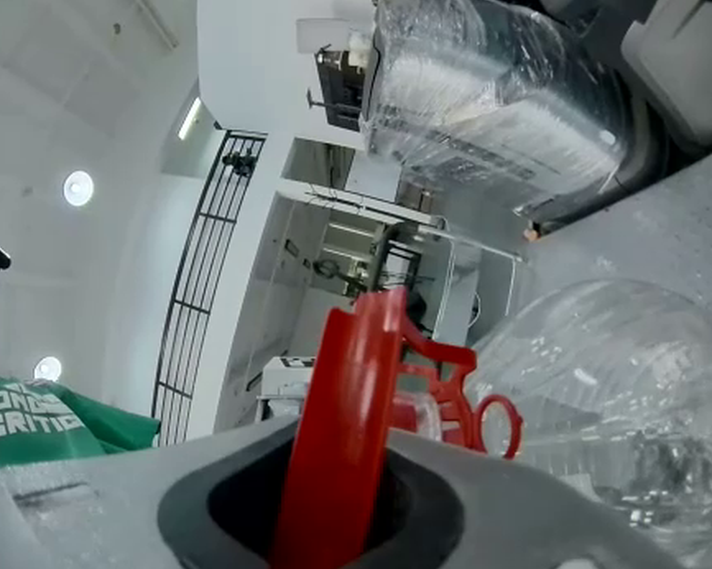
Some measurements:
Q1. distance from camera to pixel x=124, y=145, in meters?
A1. It's about 3.325 meters away.

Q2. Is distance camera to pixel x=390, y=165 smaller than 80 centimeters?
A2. No.

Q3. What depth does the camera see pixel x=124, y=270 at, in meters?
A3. Estimated at 3.360 meters.

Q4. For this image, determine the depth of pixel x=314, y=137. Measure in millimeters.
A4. Its depth is about 3423 millimeters.

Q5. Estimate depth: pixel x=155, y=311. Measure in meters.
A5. Its depth is about 3.434 meters.

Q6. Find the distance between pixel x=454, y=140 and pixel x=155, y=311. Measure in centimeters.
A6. The distance is about 468.5 centimeters.

